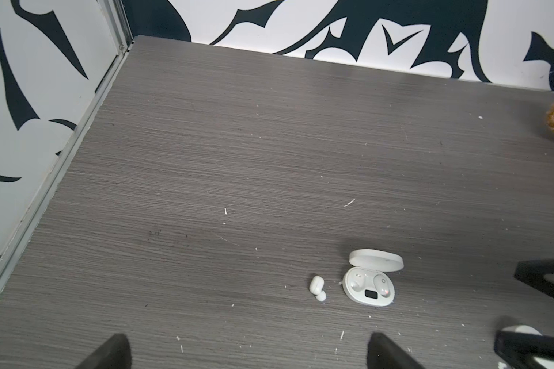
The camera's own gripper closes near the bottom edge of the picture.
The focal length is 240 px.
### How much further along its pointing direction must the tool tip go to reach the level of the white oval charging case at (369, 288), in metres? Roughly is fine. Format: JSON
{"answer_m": 0.16}

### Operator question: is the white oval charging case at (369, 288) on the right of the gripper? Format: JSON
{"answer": true}

